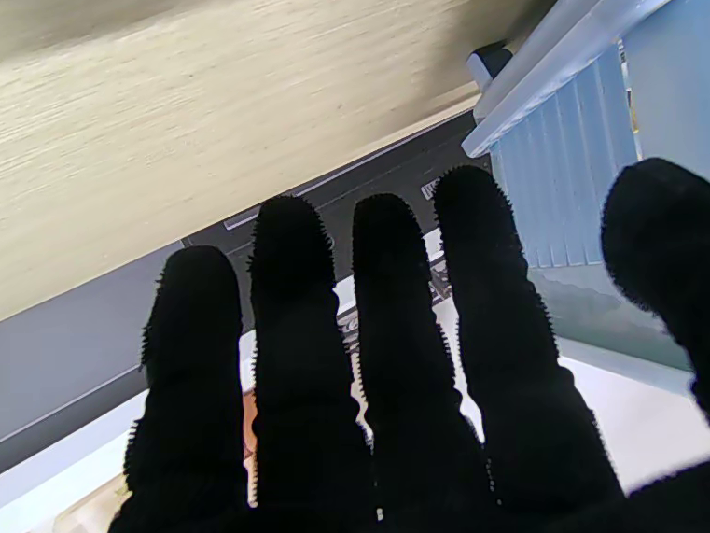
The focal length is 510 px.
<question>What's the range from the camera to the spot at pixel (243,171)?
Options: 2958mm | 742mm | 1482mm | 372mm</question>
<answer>372mm</answer>
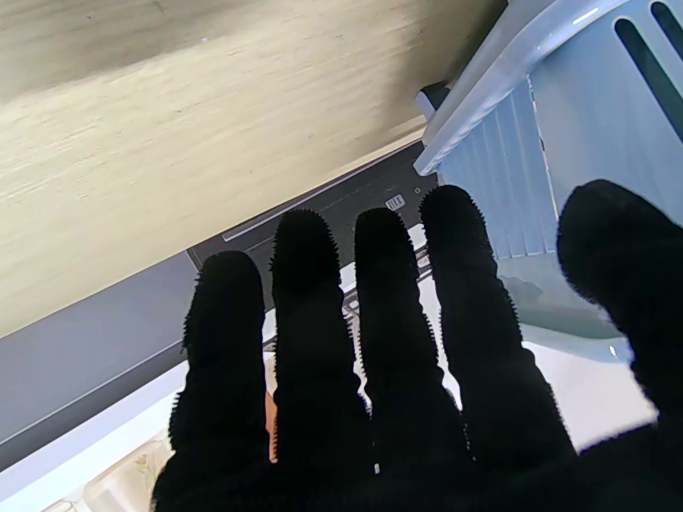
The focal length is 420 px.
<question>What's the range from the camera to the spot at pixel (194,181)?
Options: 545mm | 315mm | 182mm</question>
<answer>315mm</answer>
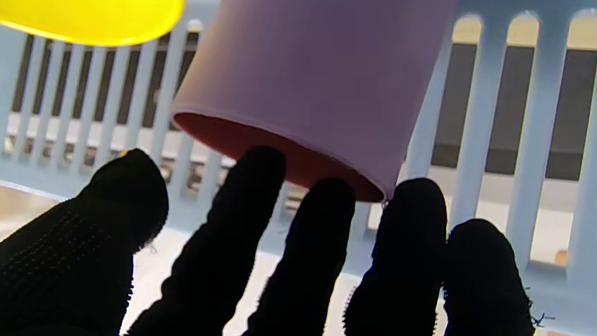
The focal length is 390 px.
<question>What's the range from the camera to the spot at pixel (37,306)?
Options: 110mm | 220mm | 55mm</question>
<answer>55mm</answer>
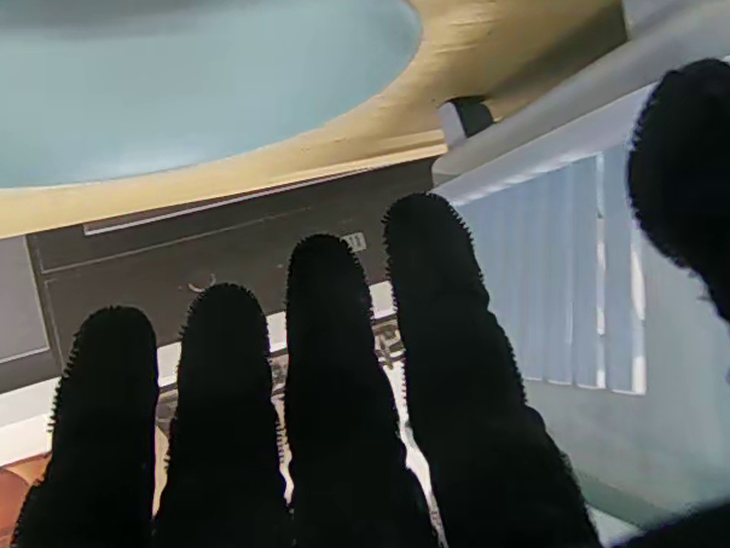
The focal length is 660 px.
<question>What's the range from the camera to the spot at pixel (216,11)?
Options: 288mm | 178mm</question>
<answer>178mm</answer>
